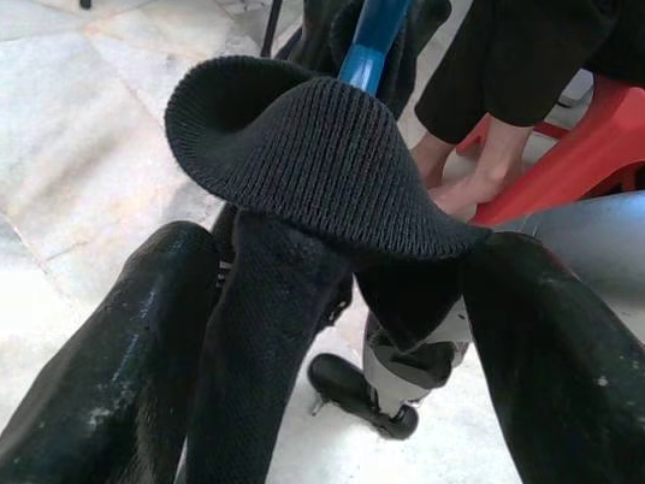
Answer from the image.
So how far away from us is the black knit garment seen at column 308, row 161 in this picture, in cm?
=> 8.7cm.
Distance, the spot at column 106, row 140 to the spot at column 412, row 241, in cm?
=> 89.9cm.
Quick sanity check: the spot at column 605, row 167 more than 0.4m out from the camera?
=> Yes.
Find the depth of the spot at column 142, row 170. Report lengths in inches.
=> 33.8in.
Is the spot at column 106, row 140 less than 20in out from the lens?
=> No.
